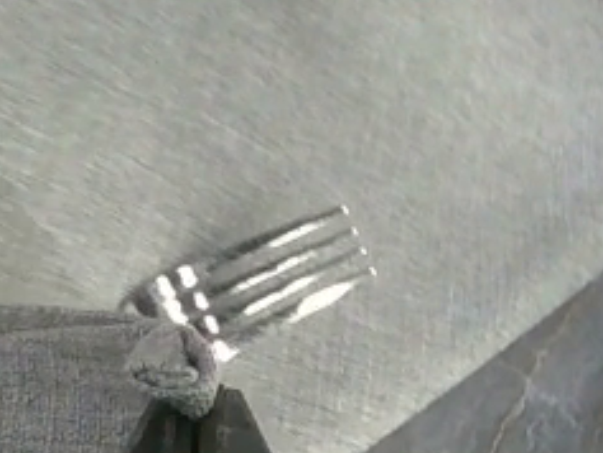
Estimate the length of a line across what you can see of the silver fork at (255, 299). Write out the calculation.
Physical span ≈ 2.5 cm
Opposite edges: (230, 249), (271, 331)
Span in pixels = sqrt((271 - 230)^2 + (331 - 249)^2) = 92 px
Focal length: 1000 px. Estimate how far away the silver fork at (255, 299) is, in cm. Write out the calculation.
Distance from the camera = focal length * physical span / span in pixels = 1000 * 2.5 / 92 = 27.2 cm
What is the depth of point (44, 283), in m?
0.237
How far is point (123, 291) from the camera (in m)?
0.248
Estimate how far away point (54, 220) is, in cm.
24.0
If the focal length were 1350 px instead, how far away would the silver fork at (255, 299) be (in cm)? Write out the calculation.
Distance from the camera = focal length * physical span / span in pixels = 1350 * 2.5 / 92 = 36.7 cm
